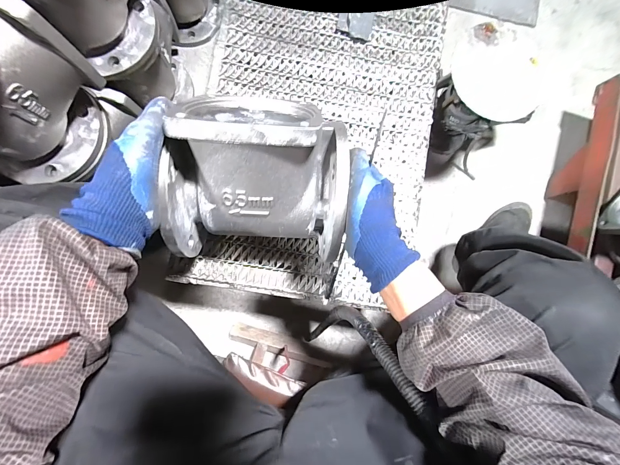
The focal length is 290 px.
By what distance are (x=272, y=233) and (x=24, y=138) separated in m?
0.350

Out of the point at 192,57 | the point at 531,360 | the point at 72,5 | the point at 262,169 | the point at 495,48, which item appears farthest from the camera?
the point at 192,57

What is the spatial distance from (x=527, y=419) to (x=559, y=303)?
11.3cm

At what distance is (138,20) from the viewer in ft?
1.514

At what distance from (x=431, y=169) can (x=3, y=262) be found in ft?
2.370

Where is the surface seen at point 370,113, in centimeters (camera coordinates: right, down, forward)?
(10.5, -20.7, 49.9)

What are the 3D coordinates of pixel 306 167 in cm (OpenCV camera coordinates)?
(-0.4, -7.0, 30.9)

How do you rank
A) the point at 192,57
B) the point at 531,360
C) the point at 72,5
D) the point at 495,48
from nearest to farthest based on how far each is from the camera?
the point at 531,360 < the point at 72,5 < the point at 495,48 < the point at 192,57

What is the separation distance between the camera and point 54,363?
0.203 metres

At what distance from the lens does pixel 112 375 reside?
0.258 meters

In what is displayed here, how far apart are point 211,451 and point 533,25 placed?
110.3 cm

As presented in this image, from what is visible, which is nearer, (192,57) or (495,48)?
(495,48)

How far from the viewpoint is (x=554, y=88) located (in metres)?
0.724

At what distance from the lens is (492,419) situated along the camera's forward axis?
0.227m

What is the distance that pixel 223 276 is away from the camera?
457mm

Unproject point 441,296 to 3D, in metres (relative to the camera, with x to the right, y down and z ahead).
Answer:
(0.118, 0.058, 0.258)

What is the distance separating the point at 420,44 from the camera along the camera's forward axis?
0.505 metres

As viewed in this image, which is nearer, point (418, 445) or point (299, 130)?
point (299, 130)

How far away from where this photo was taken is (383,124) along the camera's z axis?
49.9 centimetres

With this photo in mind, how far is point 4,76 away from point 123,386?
35.8cm

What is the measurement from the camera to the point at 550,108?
0.741 metres

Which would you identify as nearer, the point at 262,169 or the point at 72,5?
the point at 262,169

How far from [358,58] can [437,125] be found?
0.215 meters
